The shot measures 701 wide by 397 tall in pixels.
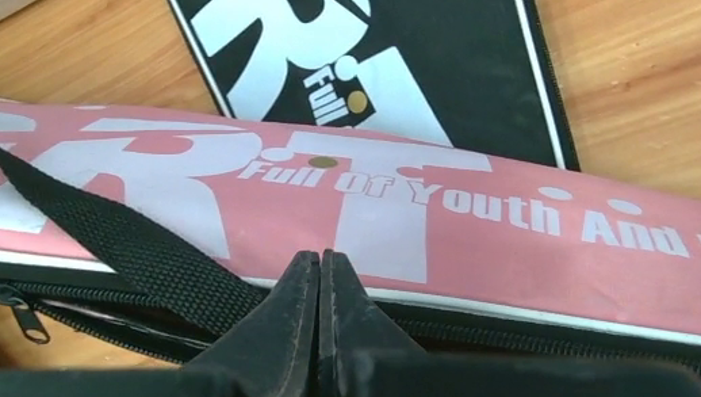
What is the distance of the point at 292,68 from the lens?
1.063ft

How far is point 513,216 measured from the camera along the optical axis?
0.687ft

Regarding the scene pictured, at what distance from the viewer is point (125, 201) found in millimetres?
196

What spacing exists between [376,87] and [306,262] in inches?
7.41

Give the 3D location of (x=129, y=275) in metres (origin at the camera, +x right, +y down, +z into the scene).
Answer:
(-0.063, 0.022, 0.161)

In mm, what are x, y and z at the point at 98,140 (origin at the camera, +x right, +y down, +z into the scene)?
(-106, -24, 237)

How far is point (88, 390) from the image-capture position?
0.03 m

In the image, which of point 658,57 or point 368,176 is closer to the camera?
point 368,176

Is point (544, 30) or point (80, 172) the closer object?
point (80, 172)

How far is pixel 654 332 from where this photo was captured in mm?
170

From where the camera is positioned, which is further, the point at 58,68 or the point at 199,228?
the point at 58,68

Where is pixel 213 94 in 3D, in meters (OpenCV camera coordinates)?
(-0.083, -0.063, 0.345)

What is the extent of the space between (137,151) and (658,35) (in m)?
0.25

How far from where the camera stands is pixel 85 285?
0.17 m

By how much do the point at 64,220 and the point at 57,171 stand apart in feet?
0.16

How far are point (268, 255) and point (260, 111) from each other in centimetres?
17.0

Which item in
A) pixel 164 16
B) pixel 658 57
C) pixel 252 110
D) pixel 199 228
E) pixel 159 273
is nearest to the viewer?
pixel 159 273

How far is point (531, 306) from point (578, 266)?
2.9cm

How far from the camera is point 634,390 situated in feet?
0.11

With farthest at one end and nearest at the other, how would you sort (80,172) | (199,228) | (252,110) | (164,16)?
(164,16) > (252,110) > (80,172) > (199,228)

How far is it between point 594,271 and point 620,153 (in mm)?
126

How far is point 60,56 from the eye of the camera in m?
0.40

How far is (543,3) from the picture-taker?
0.31 metres
